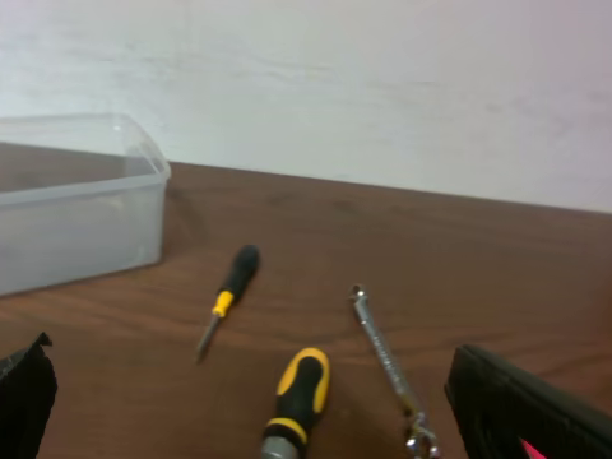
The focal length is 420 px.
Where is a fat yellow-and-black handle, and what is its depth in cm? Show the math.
Position in the image: (306, 376)
Edges: (277, 399), (320, 412)
Apparent span = sqrt((320 - 277)^2 + (412 - 399)^2) = 45 px
True span ≈ 2.8 cm
Depth = focal length * true span / apparent span = 420 * 2.8 / 45 = 26.1 cm
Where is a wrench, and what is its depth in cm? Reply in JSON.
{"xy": [420, 434], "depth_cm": 27.0}
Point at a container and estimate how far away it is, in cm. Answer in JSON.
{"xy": [0, 205], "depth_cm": 29.3}
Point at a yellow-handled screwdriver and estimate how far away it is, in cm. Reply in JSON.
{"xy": [246, 260], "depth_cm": 39.5}
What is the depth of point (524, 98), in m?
0.519
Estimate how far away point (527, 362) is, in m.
0.334
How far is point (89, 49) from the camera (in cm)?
52.7
